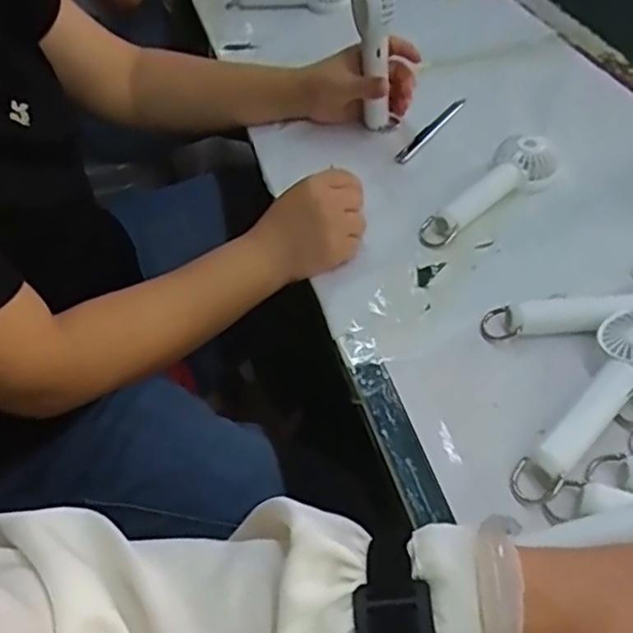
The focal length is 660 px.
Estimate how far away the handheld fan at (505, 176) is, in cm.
57.5
